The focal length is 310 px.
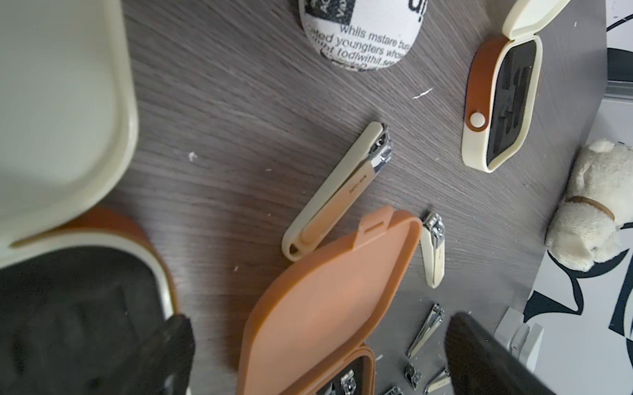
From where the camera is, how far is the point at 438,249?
27.4 cm

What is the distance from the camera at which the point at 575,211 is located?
613 mm

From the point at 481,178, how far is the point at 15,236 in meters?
0.354

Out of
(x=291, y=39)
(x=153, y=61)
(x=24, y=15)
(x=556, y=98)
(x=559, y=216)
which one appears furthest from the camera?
(x=559, y=216)

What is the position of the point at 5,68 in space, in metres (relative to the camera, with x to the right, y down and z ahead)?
(-0.079, -0.031, 0.075)

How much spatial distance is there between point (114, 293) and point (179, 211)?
0.107 feet

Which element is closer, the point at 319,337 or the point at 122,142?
the point at 122,142

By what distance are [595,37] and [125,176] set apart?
27.68 inches

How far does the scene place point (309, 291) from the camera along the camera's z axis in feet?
0.461

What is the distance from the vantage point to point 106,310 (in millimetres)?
109

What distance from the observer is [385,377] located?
1.023 ft

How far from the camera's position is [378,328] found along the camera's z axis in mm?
272

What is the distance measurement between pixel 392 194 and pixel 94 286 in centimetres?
17.7

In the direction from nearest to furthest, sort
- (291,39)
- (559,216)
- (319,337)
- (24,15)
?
1. (24,15)
2. (291,39)
3. (319,337)
4. (559,216)

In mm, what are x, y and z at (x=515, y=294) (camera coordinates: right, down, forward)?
(365, 163, 609)

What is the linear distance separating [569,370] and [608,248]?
27.2 cm

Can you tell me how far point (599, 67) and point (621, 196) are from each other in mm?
233

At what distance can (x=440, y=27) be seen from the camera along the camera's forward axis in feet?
0.655

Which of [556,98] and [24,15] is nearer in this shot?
[24,15]

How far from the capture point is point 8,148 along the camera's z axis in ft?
0.264

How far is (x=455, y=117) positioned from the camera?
0.824 ft

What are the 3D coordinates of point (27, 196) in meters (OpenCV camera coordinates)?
(-0.074, -0.001, 0.080)

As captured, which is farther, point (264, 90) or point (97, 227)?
point (264, 90)
